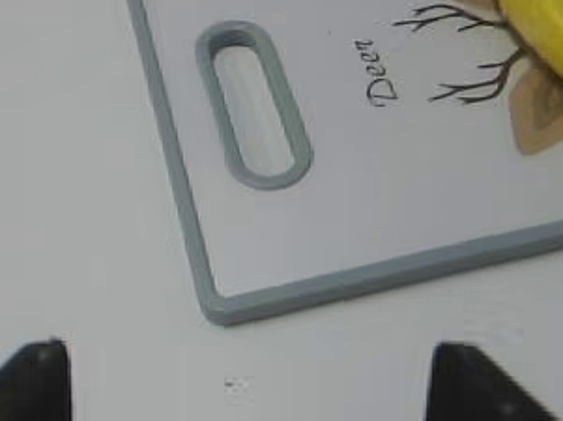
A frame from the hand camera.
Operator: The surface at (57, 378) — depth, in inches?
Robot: 4.3 inches
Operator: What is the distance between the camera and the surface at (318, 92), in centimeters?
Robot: 45.3 centimeters
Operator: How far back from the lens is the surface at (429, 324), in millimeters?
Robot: 388 millimeters
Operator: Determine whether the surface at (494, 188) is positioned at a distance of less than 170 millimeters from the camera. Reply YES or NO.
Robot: NO
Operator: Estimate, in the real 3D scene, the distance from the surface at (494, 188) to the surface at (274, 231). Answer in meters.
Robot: 0.102 meters
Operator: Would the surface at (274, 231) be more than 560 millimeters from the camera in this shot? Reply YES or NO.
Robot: NO
